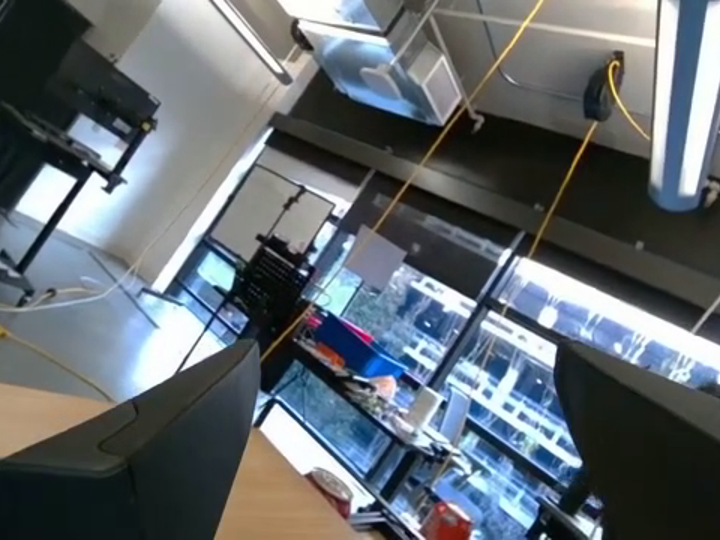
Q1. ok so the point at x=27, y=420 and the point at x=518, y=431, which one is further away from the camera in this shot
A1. the point at x=518, y=431

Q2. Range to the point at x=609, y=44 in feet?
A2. 9.2 feet

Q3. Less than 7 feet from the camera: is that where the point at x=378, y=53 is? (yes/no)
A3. no

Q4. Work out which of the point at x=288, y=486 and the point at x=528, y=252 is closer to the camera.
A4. the point at x=288, y=486

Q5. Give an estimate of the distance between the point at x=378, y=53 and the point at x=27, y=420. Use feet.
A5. 12.6 feet

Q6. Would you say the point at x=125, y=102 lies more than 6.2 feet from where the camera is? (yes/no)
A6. yes

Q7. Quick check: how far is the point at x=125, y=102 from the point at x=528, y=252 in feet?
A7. 9.9 feet

